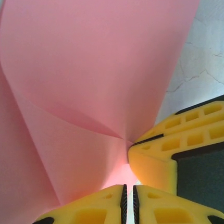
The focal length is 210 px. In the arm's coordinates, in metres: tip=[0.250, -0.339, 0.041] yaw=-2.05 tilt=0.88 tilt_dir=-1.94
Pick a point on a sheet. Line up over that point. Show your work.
Sheet: pixel (89, 70)
Spot straight below the gripper: (97, 175)
Offset right in the picture ≈ -0.001 m
Offset up in the picture ≈ 0.054 m
Picture right, in the arm's axes = (cos(yaw), sin(yaw)) = (cos(-2.05), sin(-2.05)) = (-0.461, -0.887)
Picture up, in the arm's axes = (-sin(yaw), cos(yaw)) = (0.887, -0.461)
Move = offset right × picture right + offset up × picture up = -0.001 × (-0.461, -0.887) + 0.054 × (0.887, -0.461) = (0.048, -0.024) m
New position = tip + move = (0.250, -0.339) + (0.048, -0.024) = (0.298, -0.363) m
Length of the move = √(0.048² + (-0.024)²) = 0.054 m
Lined up before the move (within 0.02 m)? 0.054 ≥ 0.02, so no
